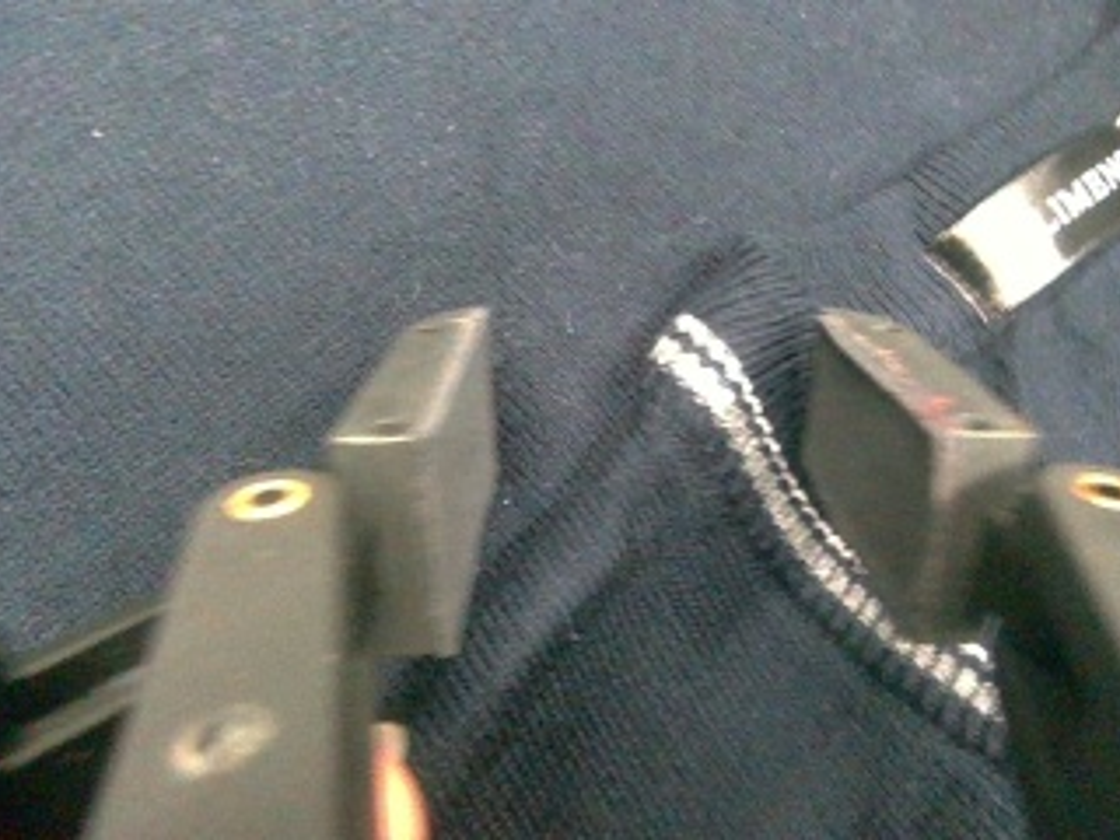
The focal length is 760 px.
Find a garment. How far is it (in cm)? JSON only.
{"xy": [299, 176], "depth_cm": 9.9}
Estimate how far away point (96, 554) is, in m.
0.084
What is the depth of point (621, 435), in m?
0.097
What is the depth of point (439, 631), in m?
0.074
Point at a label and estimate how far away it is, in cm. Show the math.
Position in the image: (1111, 176)
Edge pixels: (1042, 162), (1102, 245)
Apparent span = √((1102 - 1042)² + (245 - 162)²) = 102 px
Real span ≈ 1.7 cm
Distance from the camera = focal length · real span / apparent span = 760 · 1.7 / 102 = 12.7 cm
